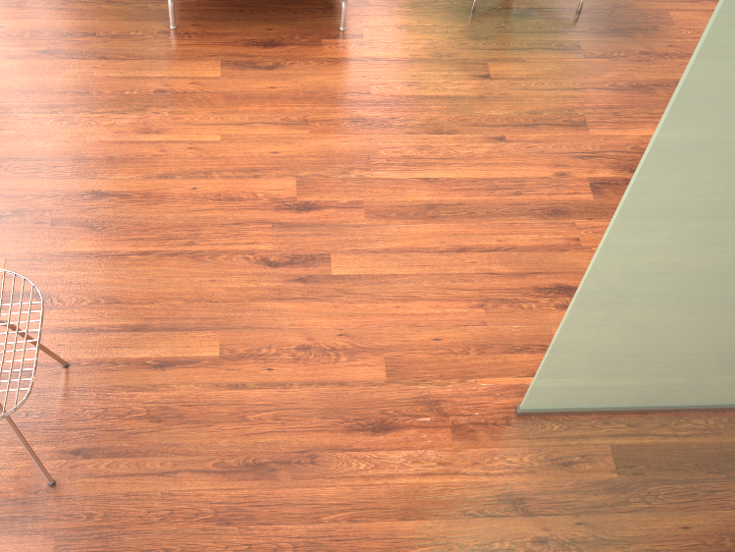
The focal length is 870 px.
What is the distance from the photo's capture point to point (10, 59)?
3868 mm

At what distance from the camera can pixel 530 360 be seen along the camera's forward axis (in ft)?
10.3

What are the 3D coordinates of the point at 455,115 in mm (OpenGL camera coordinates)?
(380, 688, -3901)

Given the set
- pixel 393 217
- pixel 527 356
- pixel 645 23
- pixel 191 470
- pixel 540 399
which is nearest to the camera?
pixel 191 470

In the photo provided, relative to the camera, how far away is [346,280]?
327 centimetres

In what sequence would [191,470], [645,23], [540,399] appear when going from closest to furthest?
[191,470], [540,399], [645,23]

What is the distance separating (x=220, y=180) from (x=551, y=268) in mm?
1356

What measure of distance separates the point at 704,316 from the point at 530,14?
2.27 m

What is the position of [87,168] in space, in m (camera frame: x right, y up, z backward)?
(-1.13, 0.43, -3.51)

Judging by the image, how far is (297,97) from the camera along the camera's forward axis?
153 inches

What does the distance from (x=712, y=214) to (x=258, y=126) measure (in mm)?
2060

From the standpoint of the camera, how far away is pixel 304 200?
11.5 feet

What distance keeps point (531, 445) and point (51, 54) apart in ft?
8.82

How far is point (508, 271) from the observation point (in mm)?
3375

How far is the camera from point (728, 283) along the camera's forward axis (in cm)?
248

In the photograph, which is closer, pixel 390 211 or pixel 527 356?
pixel 527 356

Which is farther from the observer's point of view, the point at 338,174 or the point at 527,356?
the point at 338,174

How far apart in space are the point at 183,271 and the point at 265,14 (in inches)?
61.8

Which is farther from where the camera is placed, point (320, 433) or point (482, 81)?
point (482, 81)

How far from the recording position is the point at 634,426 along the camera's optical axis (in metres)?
2.99

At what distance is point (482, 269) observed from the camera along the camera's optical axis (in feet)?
11.1

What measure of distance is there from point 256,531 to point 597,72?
2698 mm

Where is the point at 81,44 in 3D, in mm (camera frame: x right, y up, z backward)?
(-1281, 1030, -3970)
